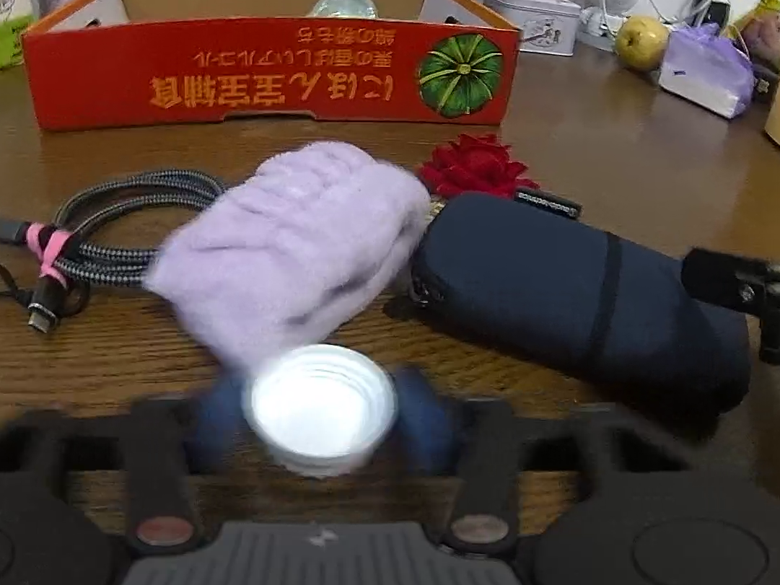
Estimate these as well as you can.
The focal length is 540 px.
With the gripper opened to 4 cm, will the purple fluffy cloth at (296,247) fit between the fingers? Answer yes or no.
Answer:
no
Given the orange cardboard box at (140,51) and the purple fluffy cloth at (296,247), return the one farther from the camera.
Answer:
orange cardboard box
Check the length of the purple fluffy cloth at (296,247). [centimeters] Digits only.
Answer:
9.3
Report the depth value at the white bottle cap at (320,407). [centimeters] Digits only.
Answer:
13.6
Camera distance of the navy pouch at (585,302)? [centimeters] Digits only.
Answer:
16.7
